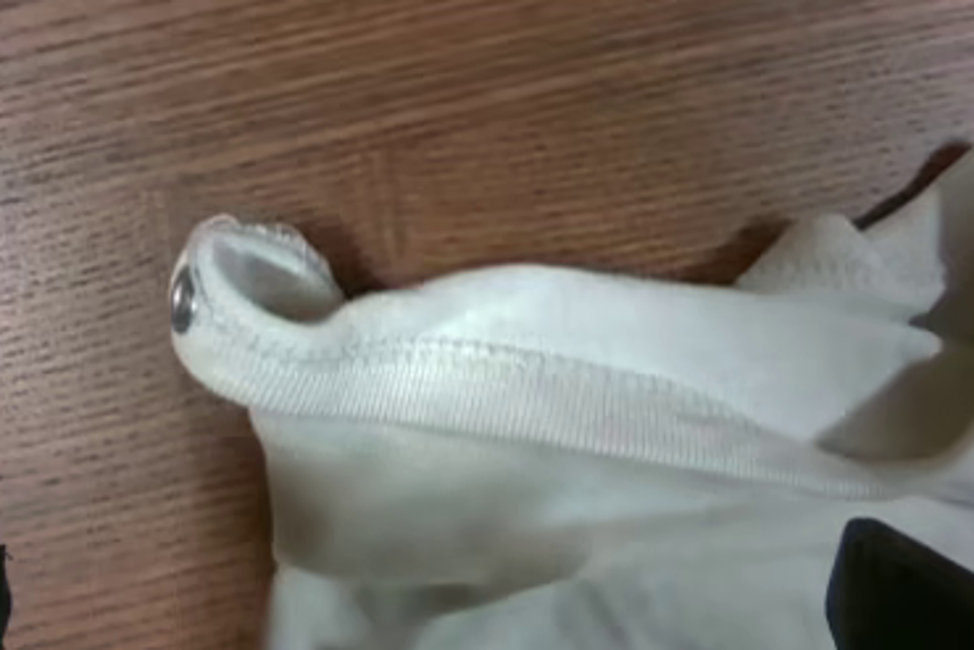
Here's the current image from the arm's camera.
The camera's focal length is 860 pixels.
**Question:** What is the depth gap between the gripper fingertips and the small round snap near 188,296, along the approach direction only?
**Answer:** Roughly 4.5 cm.

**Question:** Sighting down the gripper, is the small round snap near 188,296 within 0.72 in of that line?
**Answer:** no

